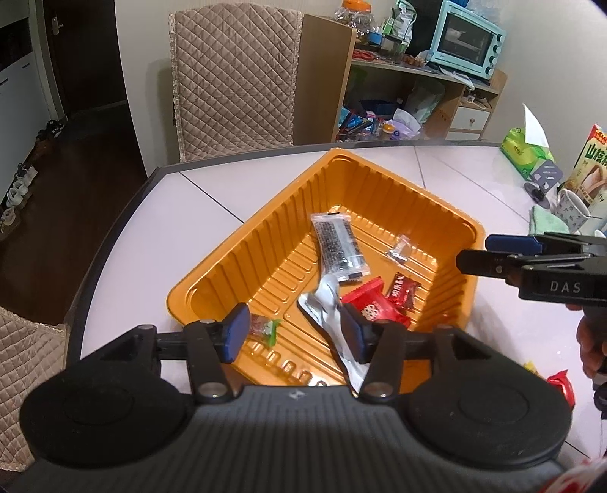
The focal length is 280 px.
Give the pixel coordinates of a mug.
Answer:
(571, 211)

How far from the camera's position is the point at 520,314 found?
285 millimetres

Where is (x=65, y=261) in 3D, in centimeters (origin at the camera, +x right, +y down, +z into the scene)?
(-114.1, 10.7, 104.6)

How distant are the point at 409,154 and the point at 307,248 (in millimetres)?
312

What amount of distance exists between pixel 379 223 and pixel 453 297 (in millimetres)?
145

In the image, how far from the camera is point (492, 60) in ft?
2.901

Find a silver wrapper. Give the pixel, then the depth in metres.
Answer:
[323,303], 0.251 metres

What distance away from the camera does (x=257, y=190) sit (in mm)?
375

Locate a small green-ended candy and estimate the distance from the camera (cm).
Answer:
(264,328), 23.7 cm

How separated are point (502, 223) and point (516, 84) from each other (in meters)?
1.085

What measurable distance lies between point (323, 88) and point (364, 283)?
2.843 feet

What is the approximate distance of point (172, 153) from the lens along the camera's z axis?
121.0cm

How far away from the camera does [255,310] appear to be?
0.264 meters

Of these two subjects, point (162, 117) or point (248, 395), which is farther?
point (162, 117)

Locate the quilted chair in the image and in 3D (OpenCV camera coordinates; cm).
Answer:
(235, 76), at (-20.3, -54.5, 81.5)

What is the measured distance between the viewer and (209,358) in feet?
0.245

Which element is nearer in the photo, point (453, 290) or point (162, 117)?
point (453, 290)

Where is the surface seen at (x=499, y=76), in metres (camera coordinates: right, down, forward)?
(0.989, -0.794, 0.932)

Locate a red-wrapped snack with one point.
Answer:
(563, 383)

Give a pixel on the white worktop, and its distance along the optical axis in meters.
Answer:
[152,243], 0.303 meters

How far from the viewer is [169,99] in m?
1.002

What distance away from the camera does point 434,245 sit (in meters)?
0.320

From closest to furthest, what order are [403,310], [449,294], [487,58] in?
[449,294], [403,310], [487,58]
